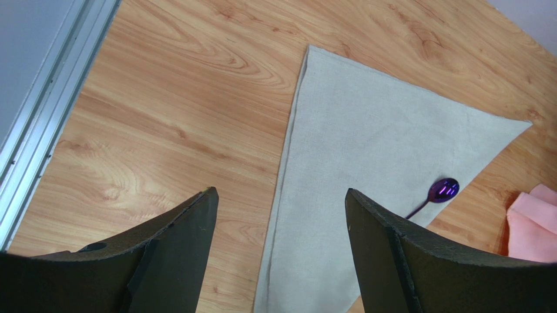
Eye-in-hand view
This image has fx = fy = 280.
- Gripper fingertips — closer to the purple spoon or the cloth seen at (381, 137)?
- the cloth
